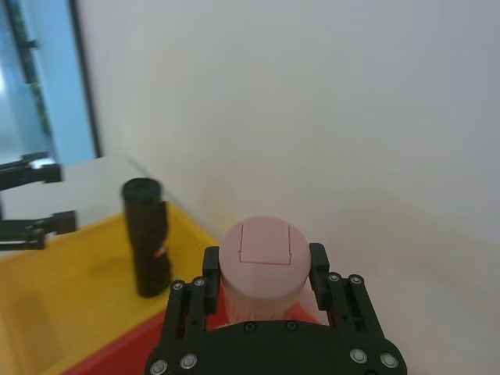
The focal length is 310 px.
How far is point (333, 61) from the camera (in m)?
0.287
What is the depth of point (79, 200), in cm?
58.6
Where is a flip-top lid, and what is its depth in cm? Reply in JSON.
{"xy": [263, 269], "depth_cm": 15.3}
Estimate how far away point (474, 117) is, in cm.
21.2
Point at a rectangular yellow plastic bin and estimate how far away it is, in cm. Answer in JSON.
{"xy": [71, 293], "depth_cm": 39.7}
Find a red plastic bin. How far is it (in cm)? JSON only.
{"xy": [133, 351], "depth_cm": 27.2}
